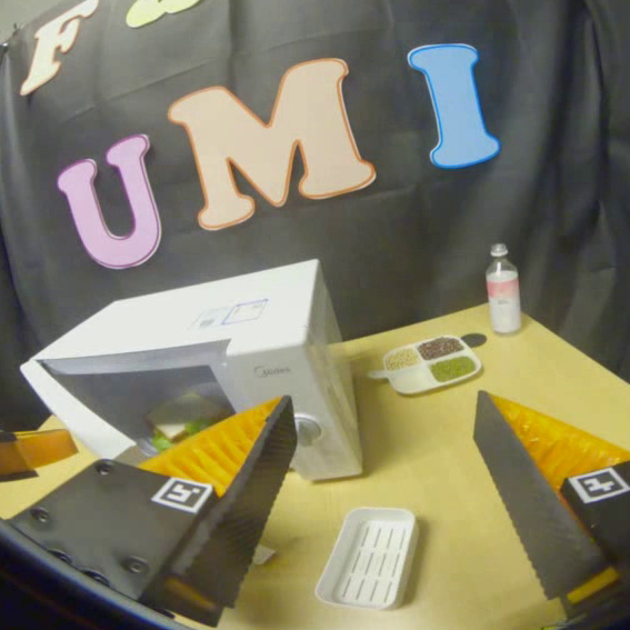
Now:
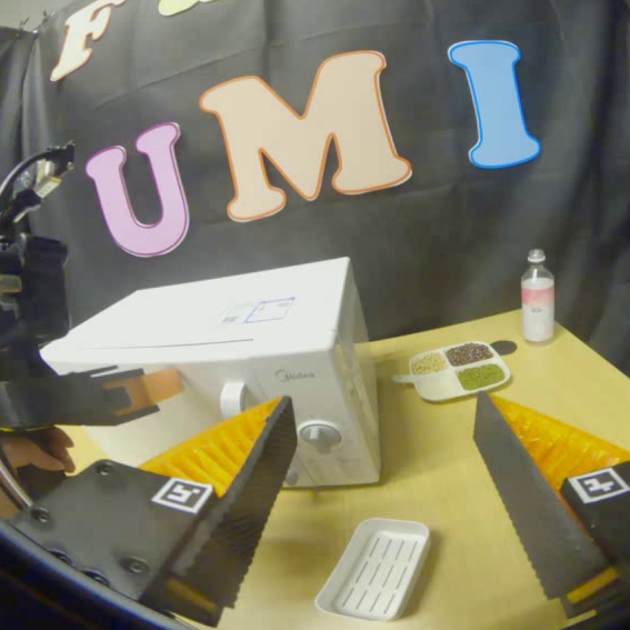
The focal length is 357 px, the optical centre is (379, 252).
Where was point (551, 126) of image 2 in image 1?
[510, 124]
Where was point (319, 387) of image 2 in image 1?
[296, 381]
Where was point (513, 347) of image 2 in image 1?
[483, 339]
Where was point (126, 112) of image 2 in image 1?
[95, 125]
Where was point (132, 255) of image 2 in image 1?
[106, 266]
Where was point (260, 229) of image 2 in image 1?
[231, 236]
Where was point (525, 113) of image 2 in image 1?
[483, 114]
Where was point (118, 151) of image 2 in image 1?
[88, 164]
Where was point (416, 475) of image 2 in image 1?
[397, 465]
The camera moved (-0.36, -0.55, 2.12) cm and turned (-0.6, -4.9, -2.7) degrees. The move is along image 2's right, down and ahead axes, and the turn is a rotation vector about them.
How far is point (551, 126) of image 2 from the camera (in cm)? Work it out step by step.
In image 1: (510, 124)
Lens distortion: too large to triangulate
Depth by eye ≈ 62.0 cm
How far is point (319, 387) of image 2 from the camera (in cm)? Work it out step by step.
In image 1: (296, 381)
Lens distortion: too large to triangulate
Depth by eye ≈ 29.4 cm
